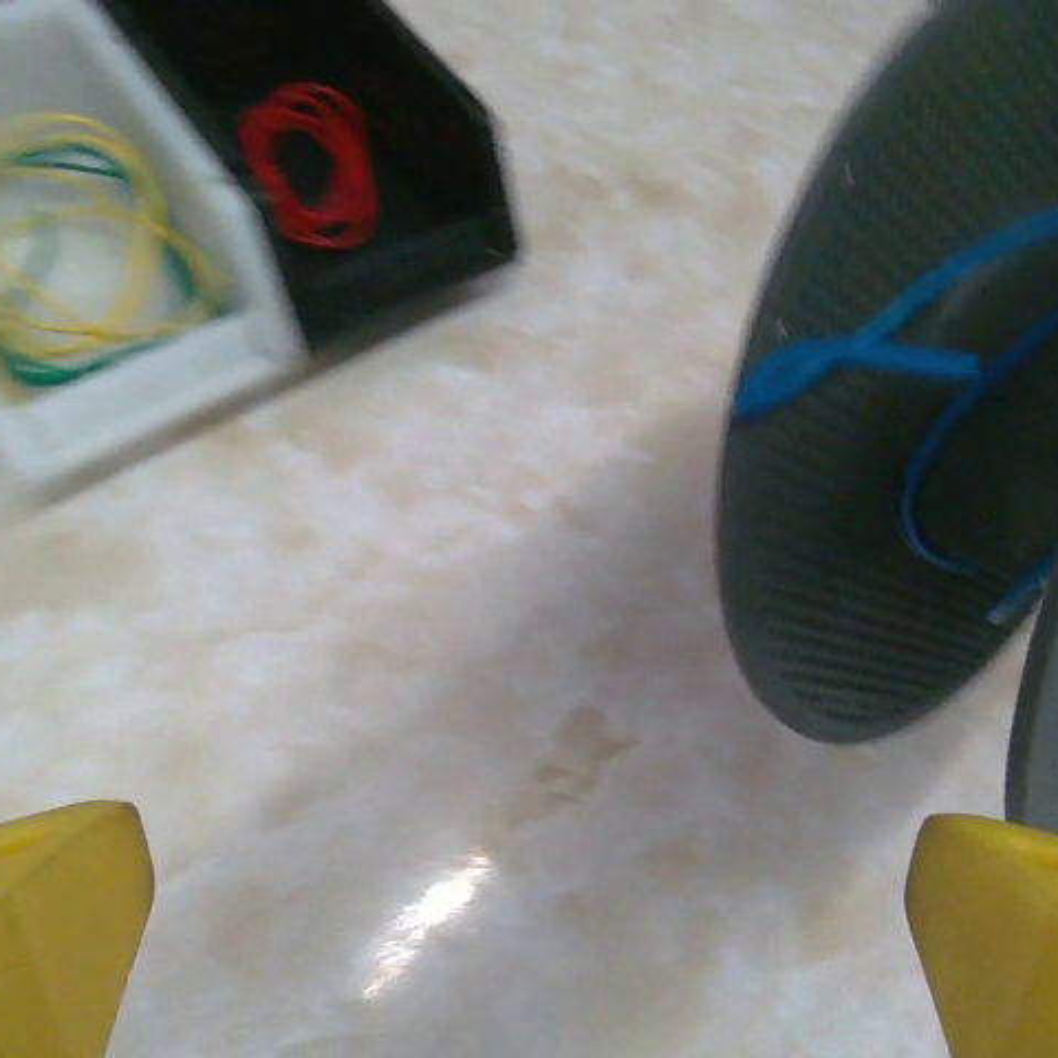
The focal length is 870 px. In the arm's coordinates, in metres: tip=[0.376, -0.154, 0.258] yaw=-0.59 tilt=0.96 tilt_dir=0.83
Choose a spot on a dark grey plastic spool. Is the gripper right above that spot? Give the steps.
Dark grey plastic spool: at (1015, 109)
Spot straight below the gripper: (380, 948)
Gap right in the picture ≈ 0.103 m
Gap up in the picture ≈ 0.151 m
Picture right, in the arm's axes = (cos(yaw), sin(yaw)) = (cos(-0.59), sin(-0.59)) = (0.831, -0.556)
Picture up, in the arm's axes = (-sin(yaw), cos(yaw)) = (0.556, 0.831)
Move = gap right × picture right + gap up × picture up = 0.103 × (0.831, -0.556) + 0.151 × (0.556, 0.831) = (0.170, 0.068) m
Goal = tip + move = (0.376, -0.154) + (0.170, 0.068) = (0.546, -0.086) m
Length of the move = √(0.170² + 0.068²) = 0.183 m
Lined up (within 0.02 m)? 0.183 ≥ 0.02, so no
